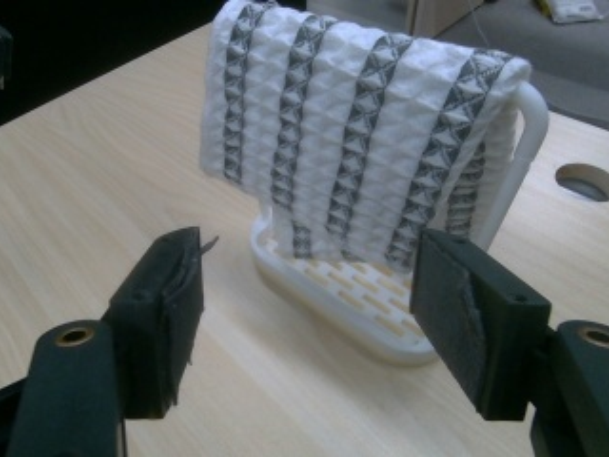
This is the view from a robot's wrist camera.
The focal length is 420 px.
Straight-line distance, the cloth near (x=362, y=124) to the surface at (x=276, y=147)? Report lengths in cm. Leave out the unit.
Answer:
5.2
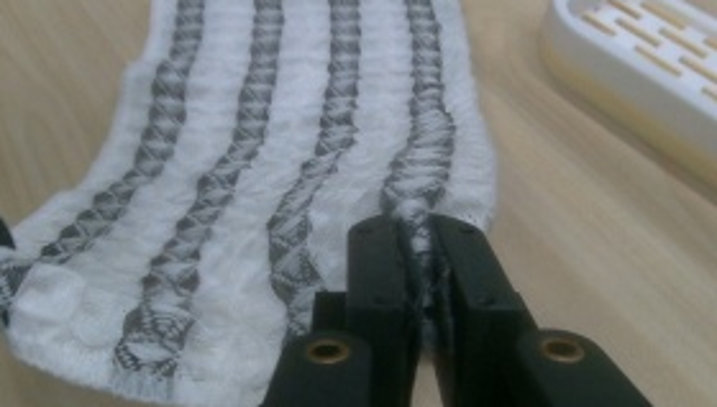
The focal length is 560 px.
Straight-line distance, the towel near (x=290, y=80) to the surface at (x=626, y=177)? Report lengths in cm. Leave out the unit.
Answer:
13.1
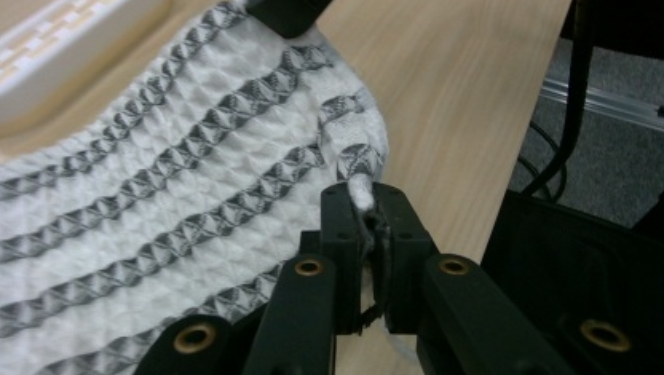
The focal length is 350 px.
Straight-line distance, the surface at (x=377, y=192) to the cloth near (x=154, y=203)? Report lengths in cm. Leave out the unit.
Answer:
11.4
